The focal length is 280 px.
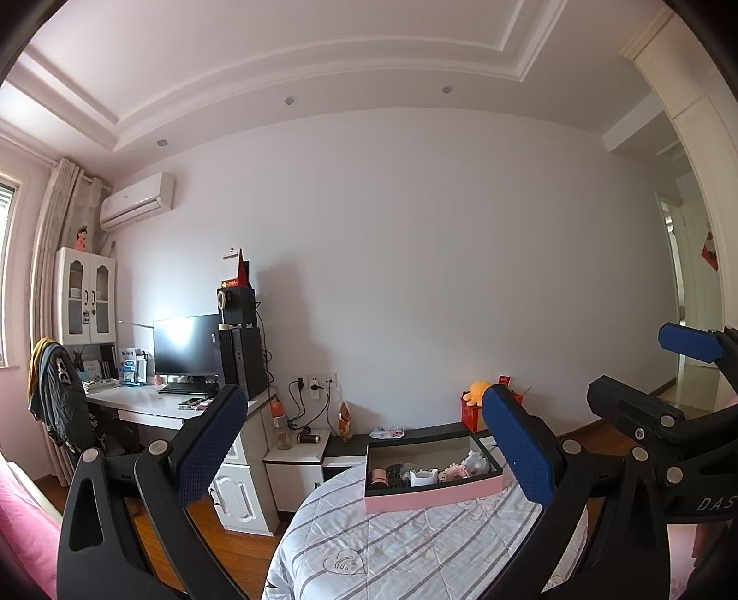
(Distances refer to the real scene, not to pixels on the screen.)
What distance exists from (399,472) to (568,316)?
171.6cm

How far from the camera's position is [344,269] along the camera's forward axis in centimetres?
164.6

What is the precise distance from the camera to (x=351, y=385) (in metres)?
1.592

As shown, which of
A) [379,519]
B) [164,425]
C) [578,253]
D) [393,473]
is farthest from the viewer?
[578,253]

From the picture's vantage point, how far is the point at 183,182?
5.700 ft

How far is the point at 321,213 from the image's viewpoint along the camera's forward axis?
1.678 m

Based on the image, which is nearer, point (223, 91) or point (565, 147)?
point (223, 91)

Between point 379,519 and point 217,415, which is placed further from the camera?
point 379,519

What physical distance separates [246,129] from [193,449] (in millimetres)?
2323

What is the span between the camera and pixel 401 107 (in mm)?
1727

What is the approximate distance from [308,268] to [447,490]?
4.654ft

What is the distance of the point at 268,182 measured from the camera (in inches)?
67.29

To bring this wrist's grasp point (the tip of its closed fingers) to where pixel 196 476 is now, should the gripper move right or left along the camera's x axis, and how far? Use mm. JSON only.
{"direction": "left", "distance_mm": 51}

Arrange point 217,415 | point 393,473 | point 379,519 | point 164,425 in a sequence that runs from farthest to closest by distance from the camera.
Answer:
point 164,425 → point 393,473 → point 379,519 → point 217,415

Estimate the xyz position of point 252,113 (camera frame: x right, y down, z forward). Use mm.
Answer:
(-775, -1347, 1576)

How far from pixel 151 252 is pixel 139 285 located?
270mm

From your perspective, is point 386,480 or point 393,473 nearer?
point 386,480

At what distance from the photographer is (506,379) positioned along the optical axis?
1.547 meters

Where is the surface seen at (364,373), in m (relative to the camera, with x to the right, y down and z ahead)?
(0.010, 0.394, 1.595)

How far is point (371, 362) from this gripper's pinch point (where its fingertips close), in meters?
1.500

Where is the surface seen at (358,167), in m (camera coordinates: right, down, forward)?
(-0.028, -0.884, 1.700)

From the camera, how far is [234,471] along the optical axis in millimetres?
1043

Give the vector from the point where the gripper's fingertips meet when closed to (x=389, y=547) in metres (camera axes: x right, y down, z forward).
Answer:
(0.045, 0.361, 0.205)

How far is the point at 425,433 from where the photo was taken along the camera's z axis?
1461 mm

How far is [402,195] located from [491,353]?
1114mm

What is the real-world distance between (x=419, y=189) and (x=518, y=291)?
90.0 cm

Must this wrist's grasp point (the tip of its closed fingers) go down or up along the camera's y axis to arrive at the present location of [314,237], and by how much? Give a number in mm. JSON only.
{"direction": "up", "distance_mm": 436}
